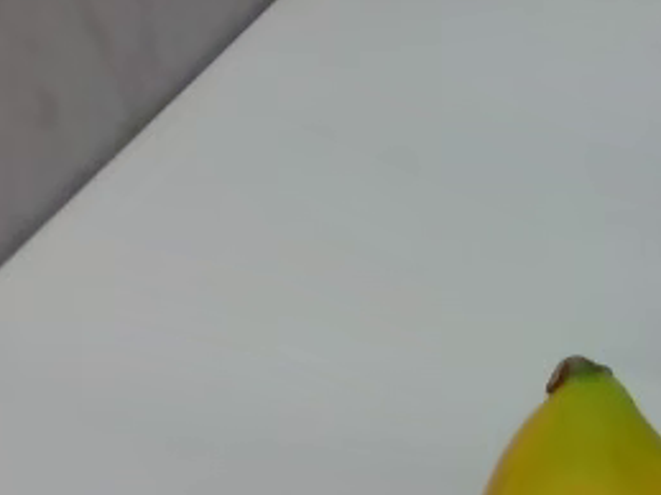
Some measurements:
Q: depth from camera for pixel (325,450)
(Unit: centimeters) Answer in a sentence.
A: The camera is separated from pixel (325,450) by 50.0 cm.
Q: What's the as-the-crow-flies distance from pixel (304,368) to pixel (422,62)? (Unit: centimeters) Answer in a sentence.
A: A straight line from pixel (304,368) to pixel (422,62) would be 18.7 cm long.
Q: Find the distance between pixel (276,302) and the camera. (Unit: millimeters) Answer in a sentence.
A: The depth of pixel (276,302) is 569 mm.
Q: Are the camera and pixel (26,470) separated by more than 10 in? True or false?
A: true
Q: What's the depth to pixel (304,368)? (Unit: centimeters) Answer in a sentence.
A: Relative to the camera, pixel (304,368) sits at a depth of 53.6 cm.
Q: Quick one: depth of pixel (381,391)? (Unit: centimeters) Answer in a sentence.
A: Seen from the camera, pixel (381,391) lies at a depth of 51.5 cm.
